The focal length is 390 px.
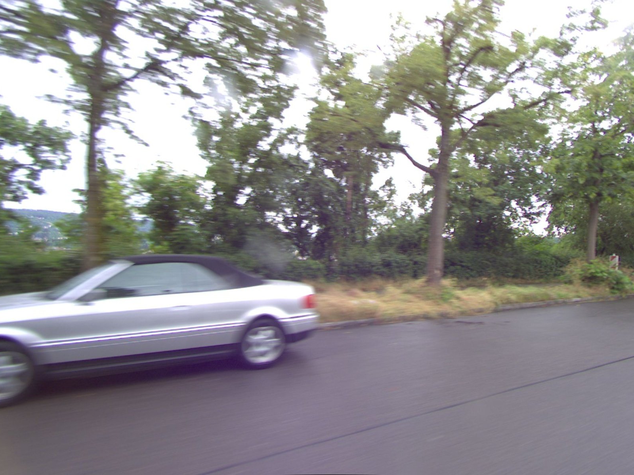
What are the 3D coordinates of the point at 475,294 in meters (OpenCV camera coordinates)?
(4.18, 1.45, 10.09)

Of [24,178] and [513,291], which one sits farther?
[24,178]

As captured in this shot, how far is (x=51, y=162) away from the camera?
17912mm

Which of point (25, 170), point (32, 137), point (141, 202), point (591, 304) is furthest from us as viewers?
point (25, 170)

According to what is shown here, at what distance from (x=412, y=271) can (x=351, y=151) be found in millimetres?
6293

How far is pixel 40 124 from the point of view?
1621 centimetres

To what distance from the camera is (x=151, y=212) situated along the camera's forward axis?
12.3 metres

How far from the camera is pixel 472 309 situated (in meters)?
9.18

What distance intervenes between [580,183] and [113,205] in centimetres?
1719

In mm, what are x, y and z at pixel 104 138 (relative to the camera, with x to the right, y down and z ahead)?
(-4330, -1939, 8199)

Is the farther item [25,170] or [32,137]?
[25,170]

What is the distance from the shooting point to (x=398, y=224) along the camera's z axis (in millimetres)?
14609

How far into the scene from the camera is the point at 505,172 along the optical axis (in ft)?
52.1

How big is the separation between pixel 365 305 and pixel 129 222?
40.3ft

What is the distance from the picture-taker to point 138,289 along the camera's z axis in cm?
437

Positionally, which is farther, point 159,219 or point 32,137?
point 32,137

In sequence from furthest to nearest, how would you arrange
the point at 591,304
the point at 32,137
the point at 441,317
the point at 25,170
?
1. the point at 25,170
2. the point at 32,137
3. the point at 591,304
4. the point at 441,317

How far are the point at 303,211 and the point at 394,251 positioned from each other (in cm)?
518

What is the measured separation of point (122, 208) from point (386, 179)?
12616 millimetres

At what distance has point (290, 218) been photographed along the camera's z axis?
18665 millimetres

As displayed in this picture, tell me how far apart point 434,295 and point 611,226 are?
17112 millimetres

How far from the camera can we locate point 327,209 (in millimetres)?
18379

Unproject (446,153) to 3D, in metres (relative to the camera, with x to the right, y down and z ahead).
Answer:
(3.45, -2.14, 10.20)
